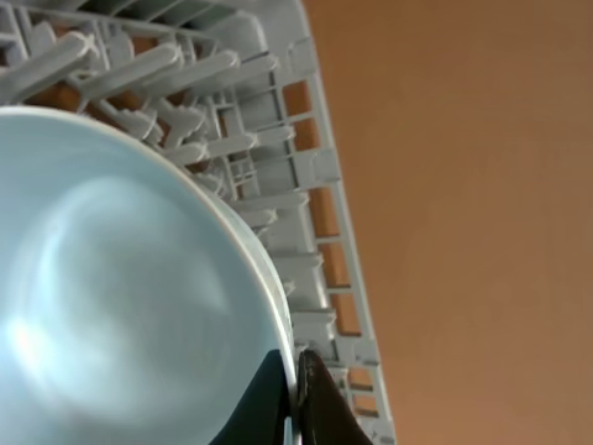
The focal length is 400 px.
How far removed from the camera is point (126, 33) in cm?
29.3

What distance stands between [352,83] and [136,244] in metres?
0.413

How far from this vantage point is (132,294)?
136 millimetres

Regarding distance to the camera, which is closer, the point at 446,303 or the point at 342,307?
the point at 342,307

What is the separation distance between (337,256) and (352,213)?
0.430ft

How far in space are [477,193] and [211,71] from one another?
1.062 feet

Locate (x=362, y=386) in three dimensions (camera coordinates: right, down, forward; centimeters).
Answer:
(7.0, 17.3, 42.3)

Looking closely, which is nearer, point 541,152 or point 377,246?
point 541,152

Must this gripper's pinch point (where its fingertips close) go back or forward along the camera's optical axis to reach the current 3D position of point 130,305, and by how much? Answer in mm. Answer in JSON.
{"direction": "forward", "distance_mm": 42}

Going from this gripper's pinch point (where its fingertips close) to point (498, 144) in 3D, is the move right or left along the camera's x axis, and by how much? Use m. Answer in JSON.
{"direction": "right", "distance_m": 0.218}

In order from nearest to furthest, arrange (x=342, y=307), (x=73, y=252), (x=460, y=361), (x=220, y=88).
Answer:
(x=73, y=252), (x=220, y=88), (x=342, y=307), (x=460, y=361)

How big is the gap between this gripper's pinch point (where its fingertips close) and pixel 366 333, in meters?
0.318

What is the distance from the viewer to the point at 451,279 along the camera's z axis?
0.481m

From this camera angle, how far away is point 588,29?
371 mm

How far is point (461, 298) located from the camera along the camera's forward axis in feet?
1.577

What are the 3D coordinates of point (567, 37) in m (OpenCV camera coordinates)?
(0.257, -0.175, 0.379)

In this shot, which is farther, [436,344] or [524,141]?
[436,344]

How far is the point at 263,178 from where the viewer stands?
1.294 feet

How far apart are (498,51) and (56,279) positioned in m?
0.442

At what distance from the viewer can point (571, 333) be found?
0.439 metres

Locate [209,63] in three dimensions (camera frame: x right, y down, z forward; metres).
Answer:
(-0.058, -0.106, 0.267)

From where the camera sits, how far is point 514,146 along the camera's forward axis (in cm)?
42.3

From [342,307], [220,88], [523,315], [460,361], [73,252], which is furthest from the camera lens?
[460,361]

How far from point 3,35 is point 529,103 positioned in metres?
0.443

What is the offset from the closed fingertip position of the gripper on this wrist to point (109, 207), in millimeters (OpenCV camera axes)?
(-58, -39, 30)

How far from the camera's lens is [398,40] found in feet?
1.471

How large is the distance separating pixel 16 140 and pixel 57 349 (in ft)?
0.235
